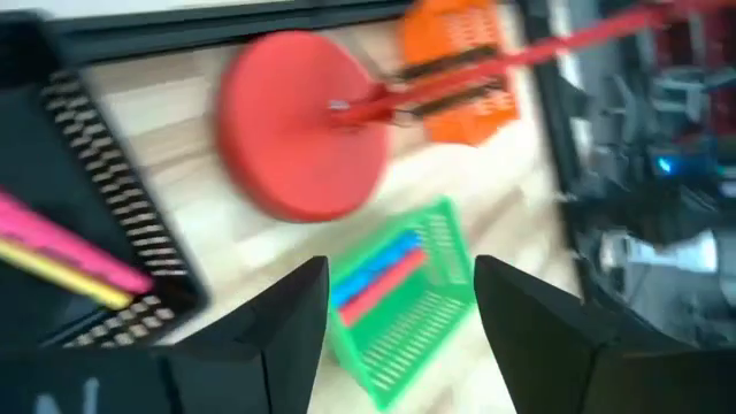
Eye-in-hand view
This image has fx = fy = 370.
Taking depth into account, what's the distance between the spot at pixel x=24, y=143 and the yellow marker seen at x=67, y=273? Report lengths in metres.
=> 0.070 m.
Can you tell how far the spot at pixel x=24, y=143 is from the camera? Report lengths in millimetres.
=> 190 mm.
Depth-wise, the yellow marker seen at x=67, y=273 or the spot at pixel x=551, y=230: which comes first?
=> The yellow marker seen at x=67, y=273.
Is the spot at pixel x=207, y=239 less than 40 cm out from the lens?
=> Yes.
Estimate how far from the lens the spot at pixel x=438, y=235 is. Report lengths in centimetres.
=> 35.7 cm.
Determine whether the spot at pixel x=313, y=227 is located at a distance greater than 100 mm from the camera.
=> Yes.
